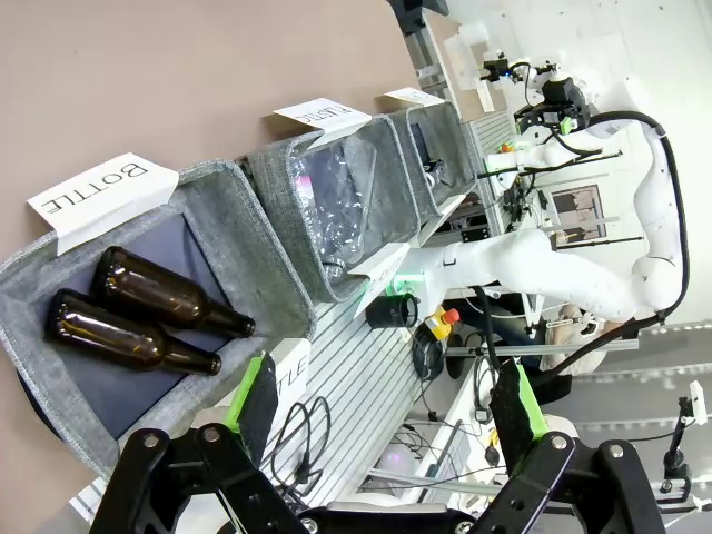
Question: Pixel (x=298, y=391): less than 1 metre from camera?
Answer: yes

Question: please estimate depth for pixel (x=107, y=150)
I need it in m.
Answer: 0.371 metres

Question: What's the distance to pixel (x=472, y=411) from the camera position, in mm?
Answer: 1141 millimetres

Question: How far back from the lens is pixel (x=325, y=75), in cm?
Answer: 68.7 centimetres

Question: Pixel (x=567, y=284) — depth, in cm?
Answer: 79.2 centimetres

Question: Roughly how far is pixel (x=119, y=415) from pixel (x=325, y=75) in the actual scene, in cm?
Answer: 64.4 centimetres

